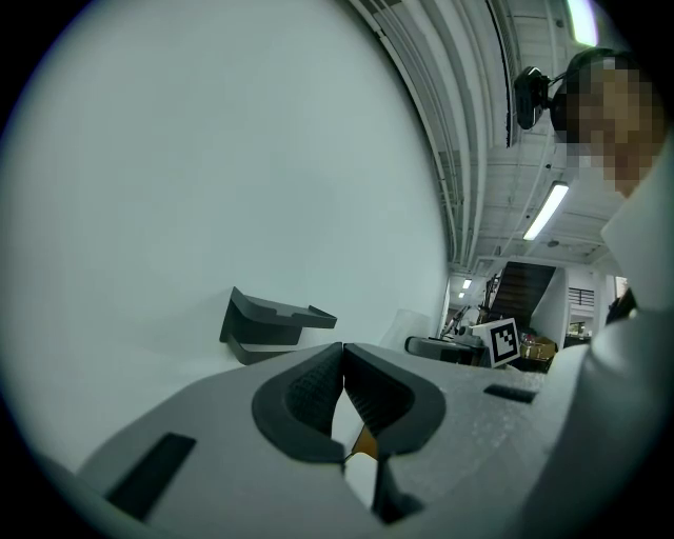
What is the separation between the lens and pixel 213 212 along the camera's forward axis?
0.193 meters

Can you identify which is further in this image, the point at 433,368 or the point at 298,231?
the point at 298,231

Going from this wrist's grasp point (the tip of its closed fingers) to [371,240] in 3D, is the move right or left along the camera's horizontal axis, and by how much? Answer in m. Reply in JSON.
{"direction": "right", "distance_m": 0.104}

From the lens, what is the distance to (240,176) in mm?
213

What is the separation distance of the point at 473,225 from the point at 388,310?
2.345 meters

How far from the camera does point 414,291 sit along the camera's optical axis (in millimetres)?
1049

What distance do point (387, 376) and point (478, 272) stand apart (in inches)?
189.55

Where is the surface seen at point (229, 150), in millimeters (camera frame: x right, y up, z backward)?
(-174, 189, -188)

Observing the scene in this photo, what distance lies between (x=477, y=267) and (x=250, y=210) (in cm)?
440.1

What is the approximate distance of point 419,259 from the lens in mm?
1070

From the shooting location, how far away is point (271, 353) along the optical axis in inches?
8.09

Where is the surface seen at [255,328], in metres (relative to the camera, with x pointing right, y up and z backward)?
(-0.151, -0.111, -0.260)

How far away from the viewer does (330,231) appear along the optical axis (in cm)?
38.2

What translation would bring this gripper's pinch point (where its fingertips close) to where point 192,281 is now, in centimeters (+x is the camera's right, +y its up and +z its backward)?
(-21.9, 3.4, -7.2)

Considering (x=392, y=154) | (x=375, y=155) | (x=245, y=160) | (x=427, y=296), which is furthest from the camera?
(x=427, y=296)

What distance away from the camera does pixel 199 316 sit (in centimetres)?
19.0

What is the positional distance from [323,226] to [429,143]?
5.830ft

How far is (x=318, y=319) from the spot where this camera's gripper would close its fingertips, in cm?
15.2

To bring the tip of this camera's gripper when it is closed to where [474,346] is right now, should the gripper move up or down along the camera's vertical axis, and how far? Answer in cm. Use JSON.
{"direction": "down", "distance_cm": 6.5}

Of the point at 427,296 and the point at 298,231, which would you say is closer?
the point at 298,231

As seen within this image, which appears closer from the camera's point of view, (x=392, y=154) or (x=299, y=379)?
(x=299, y=379)

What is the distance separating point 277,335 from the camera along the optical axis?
297 millimetres

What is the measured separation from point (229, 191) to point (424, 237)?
1.277 m

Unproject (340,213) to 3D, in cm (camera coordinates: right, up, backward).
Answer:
(0.6, 14.5, -40.3)

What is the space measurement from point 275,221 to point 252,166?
0.105 meters

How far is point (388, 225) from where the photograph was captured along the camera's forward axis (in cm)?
62.0

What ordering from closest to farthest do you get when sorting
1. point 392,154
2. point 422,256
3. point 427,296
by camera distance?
point 392,154, point 422,256, point 427,296
